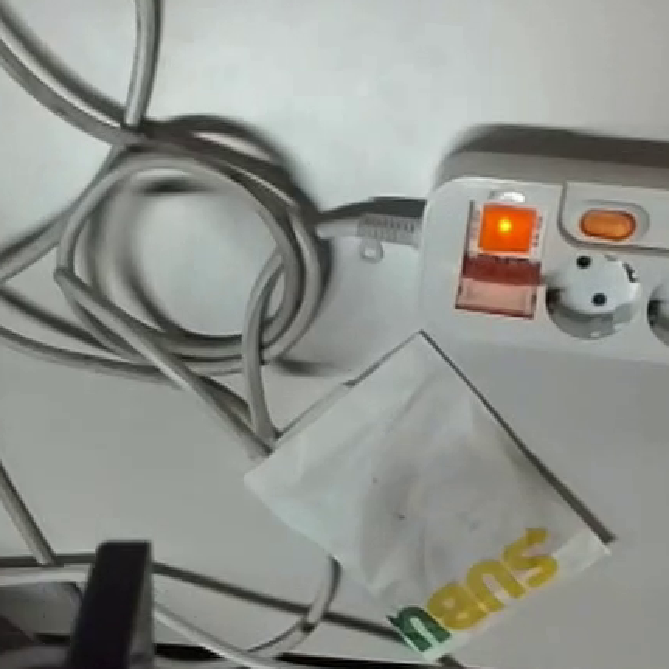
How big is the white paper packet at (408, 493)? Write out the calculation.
True span ≈ 14.9 cm
Edges: (326, 399), (507, 606)
Span in the image = sqrt((507 - 326)^2 + (606 - 399)^2) = 275 px
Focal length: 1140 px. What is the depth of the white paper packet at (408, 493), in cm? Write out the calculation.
Depth = focal length * true span / span in the image = 1140 * 14.9 / 275 = 61.8 cm
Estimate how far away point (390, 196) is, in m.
0.523
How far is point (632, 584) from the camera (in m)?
0.605
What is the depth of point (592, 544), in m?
0.588
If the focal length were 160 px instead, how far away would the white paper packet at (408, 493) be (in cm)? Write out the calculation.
Depth = focal length * true span / span in the image = 160 * 14.9 / 275 = 8.7 cm
